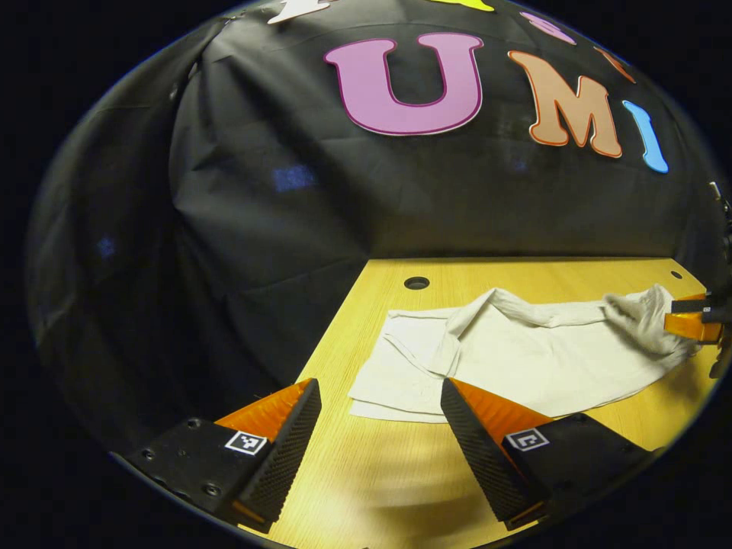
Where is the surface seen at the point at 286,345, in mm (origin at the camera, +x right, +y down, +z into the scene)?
(-248, 244, 695)

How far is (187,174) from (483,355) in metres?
0.720

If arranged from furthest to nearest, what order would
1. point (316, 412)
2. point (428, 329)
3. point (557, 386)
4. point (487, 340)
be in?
point (428, 329), point (487, 340), point (557, 386), point (316, 412)

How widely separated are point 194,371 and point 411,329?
0.575 metres

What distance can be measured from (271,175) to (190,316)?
1.423 ft

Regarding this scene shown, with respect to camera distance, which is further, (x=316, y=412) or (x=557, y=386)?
(x=557, y=386)

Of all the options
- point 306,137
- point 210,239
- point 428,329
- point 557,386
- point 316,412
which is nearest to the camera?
point 316,412

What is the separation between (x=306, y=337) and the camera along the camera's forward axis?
69.6 centimetres

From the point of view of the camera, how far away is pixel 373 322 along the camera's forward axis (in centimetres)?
40.0

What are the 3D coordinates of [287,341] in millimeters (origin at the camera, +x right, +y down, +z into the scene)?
(-243, 228, 691)

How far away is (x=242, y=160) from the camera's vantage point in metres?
0.447

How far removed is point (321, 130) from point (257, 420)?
53.5 cm

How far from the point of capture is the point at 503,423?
7.3 centimetres

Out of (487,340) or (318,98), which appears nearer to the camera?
(487,340)

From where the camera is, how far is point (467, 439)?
79 millimetres

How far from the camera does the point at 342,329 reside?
1.290 ft

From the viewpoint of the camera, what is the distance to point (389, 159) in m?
0.446

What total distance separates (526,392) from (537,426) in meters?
0.204

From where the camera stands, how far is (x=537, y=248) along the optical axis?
1.619 feet

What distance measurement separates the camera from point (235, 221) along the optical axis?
0.510 m

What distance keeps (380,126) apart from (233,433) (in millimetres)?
527

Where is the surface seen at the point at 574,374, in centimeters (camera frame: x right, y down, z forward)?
(25.6, 14.0, 19.4)

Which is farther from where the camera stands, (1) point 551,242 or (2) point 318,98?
(1) point 551,242
